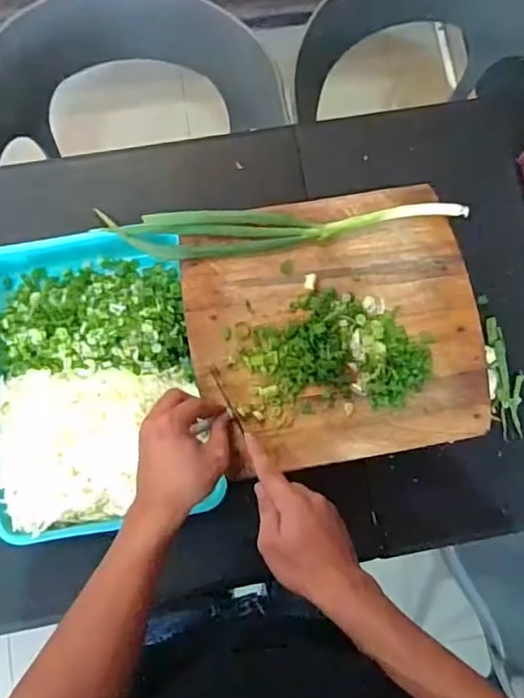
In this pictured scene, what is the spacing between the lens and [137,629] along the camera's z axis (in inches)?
17.45

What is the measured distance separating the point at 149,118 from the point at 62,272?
1.038m

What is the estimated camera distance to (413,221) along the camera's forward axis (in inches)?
25.20

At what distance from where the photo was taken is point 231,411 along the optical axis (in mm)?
586

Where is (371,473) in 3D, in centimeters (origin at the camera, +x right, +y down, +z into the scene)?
(13.9, 15.8, 72.7)

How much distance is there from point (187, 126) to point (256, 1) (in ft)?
1.207

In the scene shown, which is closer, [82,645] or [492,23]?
[82,645]

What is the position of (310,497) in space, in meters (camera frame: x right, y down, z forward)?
(0.044, 0.134, 0.518)

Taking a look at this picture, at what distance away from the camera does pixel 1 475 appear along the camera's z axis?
0.659 metres

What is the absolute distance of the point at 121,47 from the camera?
954 millimetres

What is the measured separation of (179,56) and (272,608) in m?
0.835

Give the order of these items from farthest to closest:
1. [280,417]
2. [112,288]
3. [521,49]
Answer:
1. [521,49]
2. [112,288]
3. [280,417]

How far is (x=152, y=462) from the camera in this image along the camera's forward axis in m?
0.506

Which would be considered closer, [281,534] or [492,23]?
[281,534]

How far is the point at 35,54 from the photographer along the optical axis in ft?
2.959

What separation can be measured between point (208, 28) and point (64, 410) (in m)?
0.628

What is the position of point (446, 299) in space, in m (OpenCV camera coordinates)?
(0.197, -0.051, 0.632)

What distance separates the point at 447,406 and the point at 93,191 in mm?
549

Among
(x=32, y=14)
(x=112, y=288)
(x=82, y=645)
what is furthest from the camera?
(x=32, y=14)

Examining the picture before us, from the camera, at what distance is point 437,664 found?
1.429ft

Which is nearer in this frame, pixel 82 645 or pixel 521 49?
pixel 82 645

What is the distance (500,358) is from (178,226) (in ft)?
1.425

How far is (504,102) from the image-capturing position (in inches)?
42.39
